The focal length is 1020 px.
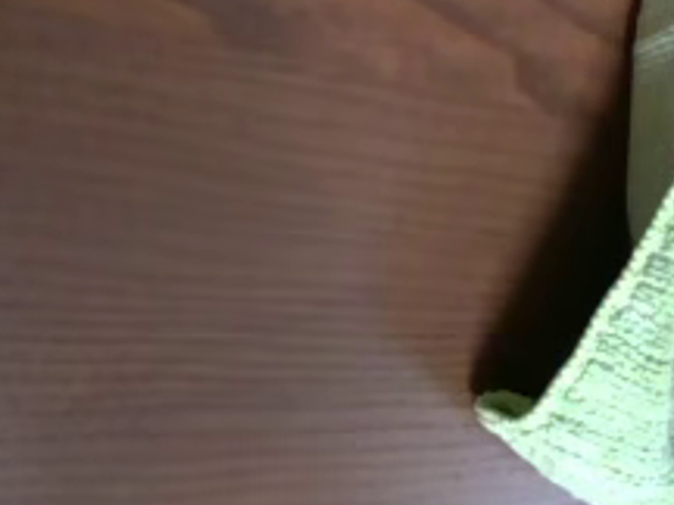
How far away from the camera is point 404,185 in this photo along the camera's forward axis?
0.743 feet

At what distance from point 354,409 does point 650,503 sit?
0.095m

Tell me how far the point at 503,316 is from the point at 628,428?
0.135ft

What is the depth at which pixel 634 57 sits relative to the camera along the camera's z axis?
0.252m

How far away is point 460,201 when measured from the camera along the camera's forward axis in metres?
0.238

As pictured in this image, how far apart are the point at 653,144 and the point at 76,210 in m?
0.141

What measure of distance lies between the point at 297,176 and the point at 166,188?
0.029 meters

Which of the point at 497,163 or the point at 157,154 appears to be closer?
the point at 157,154

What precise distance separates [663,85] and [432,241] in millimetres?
69

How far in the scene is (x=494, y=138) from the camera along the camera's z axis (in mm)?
238

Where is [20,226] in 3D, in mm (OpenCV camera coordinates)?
(-55, -5, 179)

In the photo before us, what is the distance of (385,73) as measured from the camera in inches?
8.42

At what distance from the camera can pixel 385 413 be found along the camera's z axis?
0.805 ft

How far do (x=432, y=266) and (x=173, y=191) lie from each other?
0.071m

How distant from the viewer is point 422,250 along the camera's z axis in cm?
23.6

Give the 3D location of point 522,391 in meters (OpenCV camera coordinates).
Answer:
(0.050, 0.037, 0.273)

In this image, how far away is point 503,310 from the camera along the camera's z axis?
25.8 centimetres

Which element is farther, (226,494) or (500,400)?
(500,400)

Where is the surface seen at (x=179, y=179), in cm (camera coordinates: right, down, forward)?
(-3.0, -1.4, 19.4)

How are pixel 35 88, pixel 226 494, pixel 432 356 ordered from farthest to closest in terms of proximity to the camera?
pixel 432 356 > pixel 226 494 > pixel 35 88

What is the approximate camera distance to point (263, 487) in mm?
231

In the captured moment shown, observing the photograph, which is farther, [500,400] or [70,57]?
[500,400]

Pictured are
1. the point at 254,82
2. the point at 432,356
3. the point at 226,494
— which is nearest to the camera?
the point at 254,82
